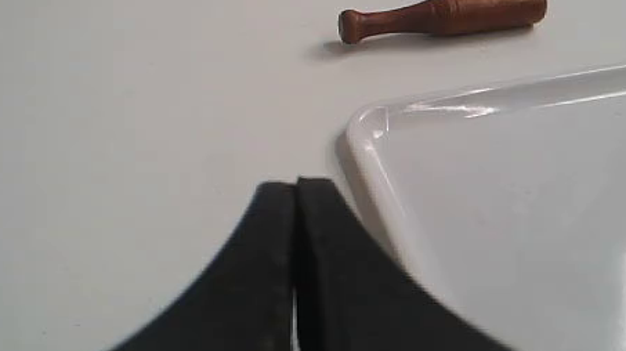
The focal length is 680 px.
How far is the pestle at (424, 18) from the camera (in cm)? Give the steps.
Real span ~ 13.2 cm
Edges: (338, 29), (547, 3)
Apparent span = sqrt((547 - 338)**2 + (29 - 3)**2) = 211 px
Depth = focal length * real span / apparent span = 680 * 13.2 / 211 = 42.5 cm
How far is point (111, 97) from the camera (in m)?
0.456
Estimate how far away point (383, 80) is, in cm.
42.3
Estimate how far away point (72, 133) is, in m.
0.436
